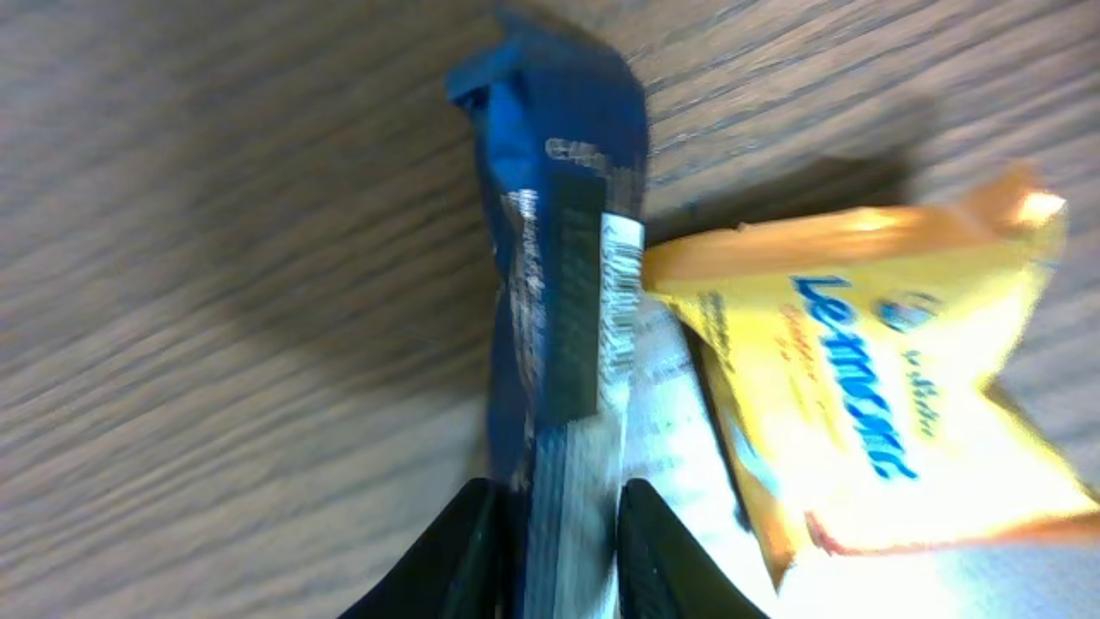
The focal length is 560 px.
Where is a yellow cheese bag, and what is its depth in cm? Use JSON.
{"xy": [856, 308], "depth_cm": 9.0}
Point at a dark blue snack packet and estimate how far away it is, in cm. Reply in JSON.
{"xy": [547, 91], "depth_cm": 7.9}
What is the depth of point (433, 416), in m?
0.124
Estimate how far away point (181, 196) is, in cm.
11.1
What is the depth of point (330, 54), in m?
0.104
